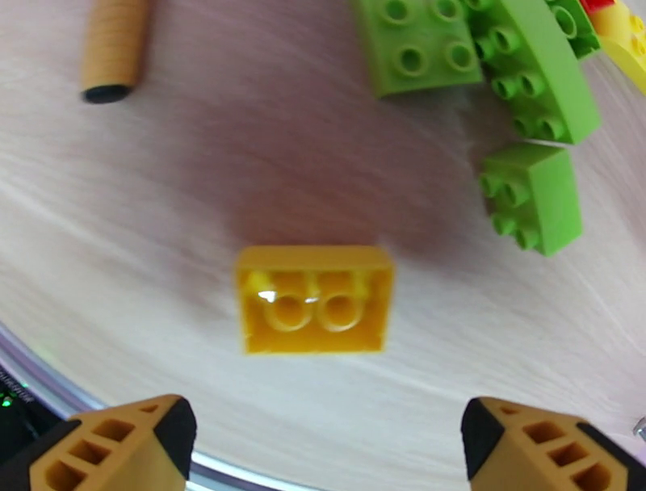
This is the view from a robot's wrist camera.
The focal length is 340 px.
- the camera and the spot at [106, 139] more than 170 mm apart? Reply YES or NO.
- NO
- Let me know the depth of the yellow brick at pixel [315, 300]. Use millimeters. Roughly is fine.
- 105 mm
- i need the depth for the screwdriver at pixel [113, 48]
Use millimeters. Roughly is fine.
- 73 mm
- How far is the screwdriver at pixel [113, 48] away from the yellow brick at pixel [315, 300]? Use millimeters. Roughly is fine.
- 105 mm
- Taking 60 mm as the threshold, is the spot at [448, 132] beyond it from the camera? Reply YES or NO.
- YES
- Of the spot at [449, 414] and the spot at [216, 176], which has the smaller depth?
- the spot at [216, 176]
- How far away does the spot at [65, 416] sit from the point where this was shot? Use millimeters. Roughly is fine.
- 148 mm
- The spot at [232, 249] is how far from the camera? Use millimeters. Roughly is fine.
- 118 mm
